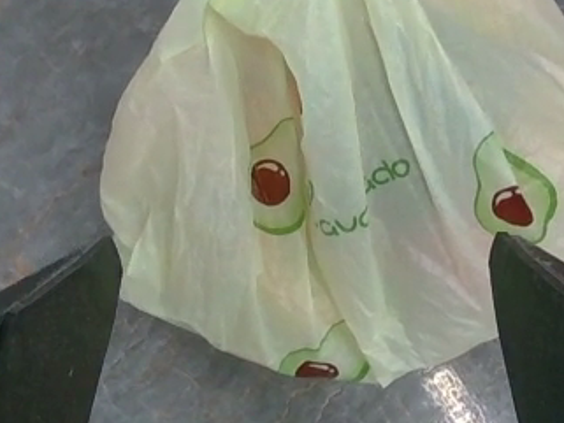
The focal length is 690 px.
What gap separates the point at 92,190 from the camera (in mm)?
422

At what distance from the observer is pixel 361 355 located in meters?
0.36

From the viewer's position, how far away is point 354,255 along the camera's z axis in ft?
1.03

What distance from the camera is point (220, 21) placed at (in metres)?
0.28

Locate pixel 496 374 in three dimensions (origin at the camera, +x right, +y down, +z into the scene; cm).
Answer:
(12.7, 9.7, 41.0)

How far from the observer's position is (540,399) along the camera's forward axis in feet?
0.39

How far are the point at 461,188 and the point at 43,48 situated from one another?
0.951 feet

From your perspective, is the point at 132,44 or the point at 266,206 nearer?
the point at 266,206

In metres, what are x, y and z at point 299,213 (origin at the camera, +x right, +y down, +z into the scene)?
(0.009, 0.001, 0.330)

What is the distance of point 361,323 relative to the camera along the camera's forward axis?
338mm

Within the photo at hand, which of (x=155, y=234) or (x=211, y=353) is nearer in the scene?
(x=155, y=234)

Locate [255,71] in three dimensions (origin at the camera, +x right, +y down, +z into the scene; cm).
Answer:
(-1.2, -6.3, 30.5)

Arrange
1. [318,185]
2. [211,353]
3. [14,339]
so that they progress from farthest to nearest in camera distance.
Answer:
[211,353] > [318,185] > [14,339]

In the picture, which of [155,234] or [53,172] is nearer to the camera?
[155,234]

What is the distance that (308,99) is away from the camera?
275mm

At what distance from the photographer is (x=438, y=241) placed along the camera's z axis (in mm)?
320

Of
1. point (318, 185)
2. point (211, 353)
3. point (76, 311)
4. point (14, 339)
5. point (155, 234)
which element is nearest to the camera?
point (14, 339)

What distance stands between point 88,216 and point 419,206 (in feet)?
0.68

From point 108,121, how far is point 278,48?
0.17 meters

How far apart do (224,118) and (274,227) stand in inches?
2.57

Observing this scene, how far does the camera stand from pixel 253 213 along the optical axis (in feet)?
1.09

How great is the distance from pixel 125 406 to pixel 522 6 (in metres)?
0.30

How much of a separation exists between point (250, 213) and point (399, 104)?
84mm
